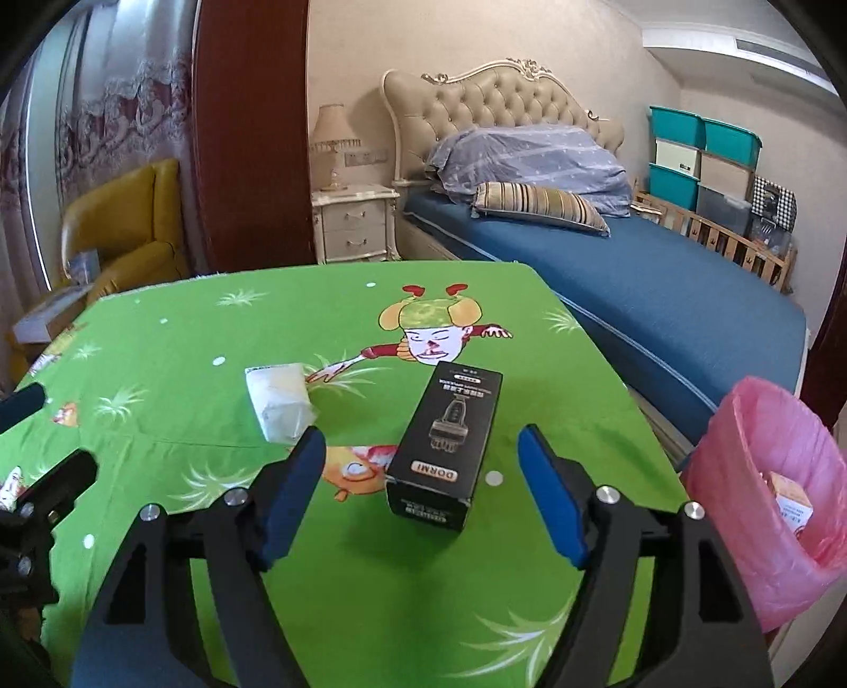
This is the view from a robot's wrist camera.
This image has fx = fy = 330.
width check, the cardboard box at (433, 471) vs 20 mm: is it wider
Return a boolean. True
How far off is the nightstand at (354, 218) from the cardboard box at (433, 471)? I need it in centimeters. 159.6 cm or so.
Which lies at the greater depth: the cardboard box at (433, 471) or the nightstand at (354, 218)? The more distant is the nightstand.
